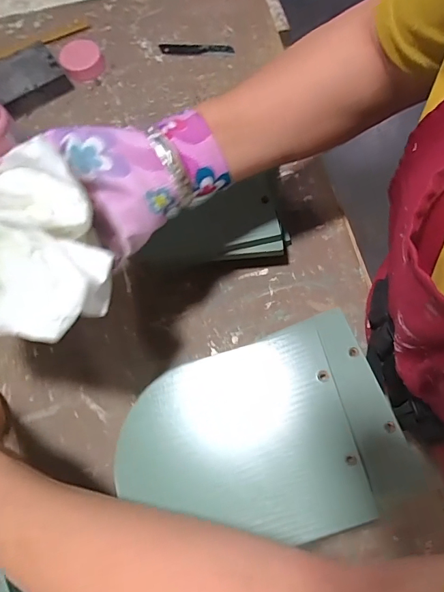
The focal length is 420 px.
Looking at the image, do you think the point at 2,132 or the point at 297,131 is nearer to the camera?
the point at 297,131

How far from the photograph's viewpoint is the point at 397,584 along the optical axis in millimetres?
143

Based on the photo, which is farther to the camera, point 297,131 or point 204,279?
point 204,279

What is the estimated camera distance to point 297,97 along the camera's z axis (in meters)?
0.312

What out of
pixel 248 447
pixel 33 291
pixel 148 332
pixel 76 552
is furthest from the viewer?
pixel 148 332

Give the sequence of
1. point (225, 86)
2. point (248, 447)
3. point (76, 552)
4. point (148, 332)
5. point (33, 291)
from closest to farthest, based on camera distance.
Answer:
point (76, 552) < point (33, 291) < point (248, 447) < point (148, 332) < point (225, 86)

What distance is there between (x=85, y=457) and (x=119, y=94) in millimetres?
433

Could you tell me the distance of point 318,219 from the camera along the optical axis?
1.497ft

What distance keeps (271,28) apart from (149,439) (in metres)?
0.535

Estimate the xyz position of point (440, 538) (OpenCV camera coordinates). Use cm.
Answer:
(19.2, 21.4, 33.1)

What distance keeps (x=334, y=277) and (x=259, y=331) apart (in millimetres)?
97

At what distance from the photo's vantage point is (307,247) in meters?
0.444

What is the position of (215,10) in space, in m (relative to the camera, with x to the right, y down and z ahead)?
(-0.003, -0.381, 0.585)

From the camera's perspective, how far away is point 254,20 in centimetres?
56.8

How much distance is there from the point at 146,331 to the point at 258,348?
0.153 m

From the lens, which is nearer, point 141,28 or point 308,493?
point 308,493

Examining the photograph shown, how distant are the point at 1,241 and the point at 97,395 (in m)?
0.194

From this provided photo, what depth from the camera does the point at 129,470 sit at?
30.4 cm

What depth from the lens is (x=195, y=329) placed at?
1.423ft

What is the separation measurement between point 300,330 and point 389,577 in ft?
0.669

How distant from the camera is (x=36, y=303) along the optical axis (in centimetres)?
27.5

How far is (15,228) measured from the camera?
0.282 m

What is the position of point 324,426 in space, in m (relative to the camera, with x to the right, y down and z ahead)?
(0.078, 0.099, 0.300)
